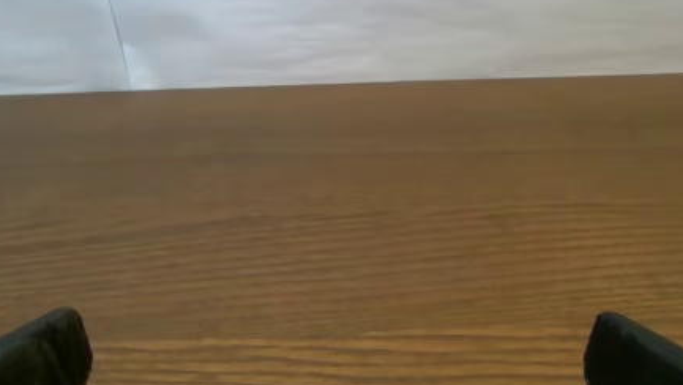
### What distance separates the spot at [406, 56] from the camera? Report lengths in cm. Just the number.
63.1

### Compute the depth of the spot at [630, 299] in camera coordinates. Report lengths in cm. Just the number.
33.7

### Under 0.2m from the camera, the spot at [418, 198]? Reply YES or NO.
NO

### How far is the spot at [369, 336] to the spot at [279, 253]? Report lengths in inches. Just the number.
4.0

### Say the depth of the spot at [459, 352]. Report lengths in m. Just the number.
0.305

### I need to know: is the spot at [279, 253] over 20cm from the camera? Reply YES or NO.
YES

